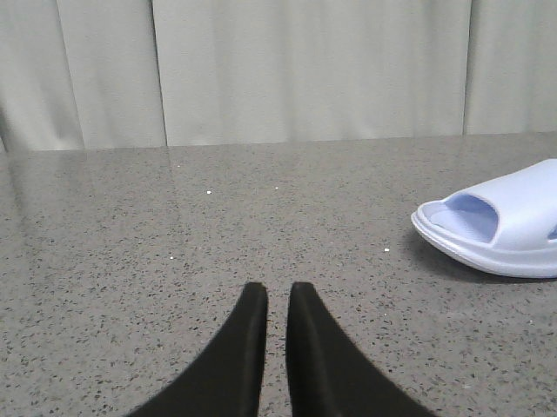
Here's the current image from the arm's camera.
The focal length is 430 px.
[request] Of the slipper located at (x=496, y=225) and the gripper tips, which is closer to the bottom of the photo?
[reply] the gripper tips
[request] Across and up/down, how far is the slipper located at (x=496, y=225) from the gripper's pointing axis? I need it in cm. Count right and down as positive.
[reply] +15.5, +5.7
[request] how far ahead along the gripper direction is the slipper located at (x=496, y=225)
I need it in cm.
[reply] 17.5
